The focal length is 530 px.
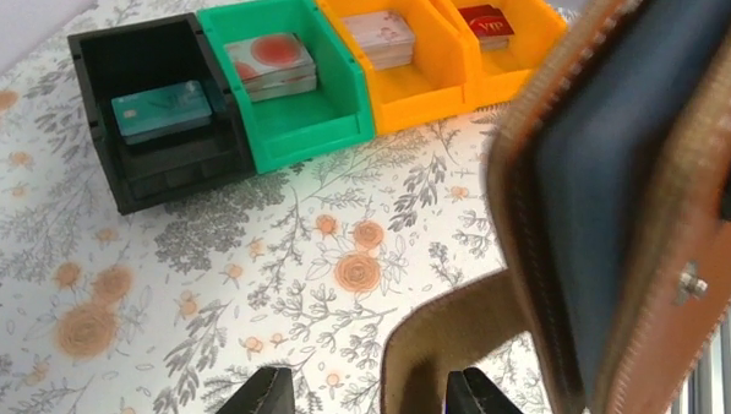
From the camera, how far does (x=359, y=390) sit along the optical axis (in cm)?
40.1

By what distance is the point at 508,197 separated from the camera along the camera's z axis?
0.202ft

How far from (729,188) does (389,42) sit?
532mm

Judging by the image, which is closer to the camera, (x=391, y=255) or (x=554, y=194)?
(x=554, y=194)

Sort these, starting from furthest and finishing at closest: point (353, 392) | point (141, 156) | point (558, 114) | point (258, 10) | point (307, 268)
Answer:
point (258, 10), point (141, 156), point (307, 268), point (353, 392), point (558, 114)

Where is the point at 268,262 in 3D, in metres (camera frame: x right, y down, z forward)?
(-0.084, 0.048, 0.458)

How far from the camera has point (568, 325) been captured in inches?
2.98

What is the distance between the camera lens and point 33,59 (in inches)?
22.83

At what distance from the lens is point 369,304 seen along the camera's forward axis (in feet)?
1.457

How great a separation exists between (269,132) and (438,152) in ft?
0.576

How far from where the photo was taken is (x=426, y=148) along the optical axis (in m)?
0.554

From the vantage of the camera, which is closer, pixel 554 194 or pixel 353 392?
pixel 554 194

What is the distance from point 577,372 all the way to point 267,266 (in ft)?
1.289

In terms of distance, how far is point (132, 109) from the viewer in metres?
0.522

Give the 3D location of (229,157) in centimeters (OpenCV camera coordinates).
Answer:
(-12.2, -4.5, 47.6)

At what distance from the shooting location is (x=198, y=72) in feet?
1.788

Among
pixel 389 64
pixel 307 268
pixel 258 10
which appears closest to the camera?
pixel 307 268

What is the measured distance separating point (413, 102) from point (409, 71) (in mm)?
101

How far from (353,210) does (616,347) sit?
0.431 metres

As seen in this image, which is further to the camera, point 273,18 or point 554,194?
point 273,18

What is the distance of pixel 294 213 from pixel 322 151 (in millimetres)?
65

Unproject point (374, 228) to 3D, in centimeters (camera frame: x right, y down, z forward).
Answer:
(0.8, 2.0, 48.9)

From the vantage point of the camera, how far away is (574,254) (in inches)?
2.49
